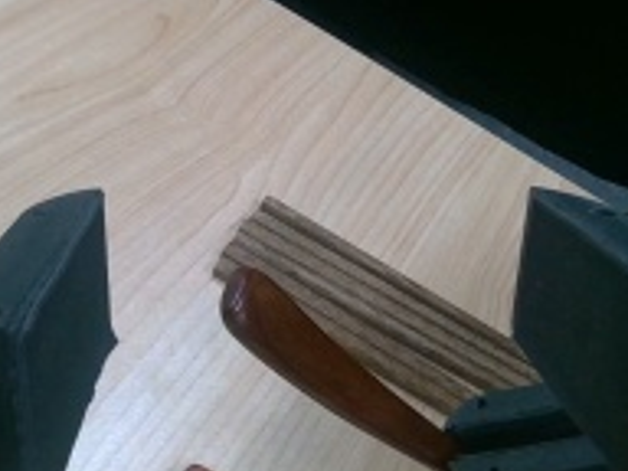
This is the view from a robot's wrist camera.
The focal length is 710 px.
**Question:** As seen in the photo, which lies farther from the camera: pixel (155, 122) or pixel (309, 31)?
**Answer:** Of the pair pixel (155, 122) and pixel (309, 31), the one farther out is pixel (309, 31).

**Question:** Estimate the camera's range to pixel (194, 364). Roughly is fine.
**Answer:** From where the picture was taken, pixel (194, 364) is about 24 cm away.

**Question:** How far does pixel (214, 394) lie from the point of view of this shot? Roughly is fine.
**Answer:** The range from the camera to pixel (214, 394) is 24 cm.

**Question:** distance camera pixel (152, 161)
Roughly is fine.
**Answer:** Looking through the camera, pixel (152, 161) is about 29 cm away.

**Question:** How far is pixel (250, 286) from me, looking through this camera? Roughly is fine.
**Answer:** Pixel (250, 286) appears at a camera distance of 16 cm.

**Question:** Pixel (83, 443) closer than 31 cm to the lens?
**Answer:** yep

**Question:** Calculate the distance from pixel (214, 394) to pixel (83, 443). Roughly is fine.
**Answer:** Pixel (214, 394) and pixel (83, 443) sit about 5 cm from each other.

